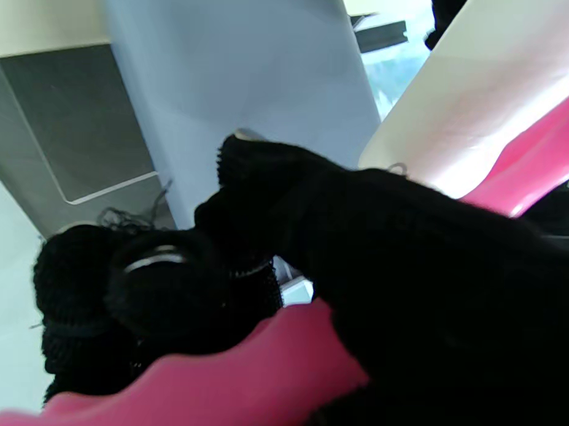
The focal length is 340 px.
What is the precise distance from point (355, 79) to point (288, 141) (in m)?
0.075

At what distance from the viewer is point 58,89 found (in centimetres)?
41.2

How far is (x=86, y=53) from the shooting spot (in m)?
0.425

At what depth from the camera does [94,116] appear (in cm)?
43.1

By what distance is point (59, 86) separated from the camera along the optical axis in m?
0.413

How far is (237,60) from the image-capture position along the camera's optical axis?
210 mm

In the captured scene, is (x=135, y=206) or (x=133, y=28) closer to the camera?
(x=133, y=28)

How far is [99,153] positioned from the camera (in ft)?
1.409

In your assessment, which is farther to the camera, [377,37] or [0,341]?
[377,37]

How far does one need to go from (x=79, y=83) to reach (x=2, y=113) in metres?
0.093

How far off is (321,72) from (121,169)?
316 millimetres

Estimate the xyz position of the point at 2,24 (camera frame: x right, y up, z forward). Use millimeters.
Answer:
(-226, 151, 263)

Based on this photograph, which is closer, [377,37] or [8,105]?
[8,105]

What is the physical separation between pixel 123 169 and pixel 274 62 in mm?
303

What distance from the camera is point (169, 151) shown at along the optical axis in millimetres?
219

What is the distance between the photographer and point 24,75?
39.4 cm

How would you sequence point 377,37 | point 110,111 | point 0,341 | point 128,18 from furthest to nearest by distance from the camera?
1. point 377,37
2. point 110,111
3. point 0,341
4. point 128,18

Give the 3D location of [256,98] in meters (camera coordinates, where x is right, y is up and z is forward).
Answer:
(-0.018, 0.074, 0.218)

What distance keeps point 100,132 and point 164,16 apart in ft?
0.983

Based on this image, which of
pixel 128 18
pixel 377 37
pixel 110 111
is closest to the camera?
pixel 128 18

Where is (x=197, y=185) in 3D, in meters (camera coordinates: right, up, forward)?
(-0.058, 0.018, 0.222)

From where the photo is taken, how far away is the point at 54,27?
0.298 metres

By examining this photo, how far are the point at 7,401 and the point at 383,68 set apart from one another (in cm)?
95.6
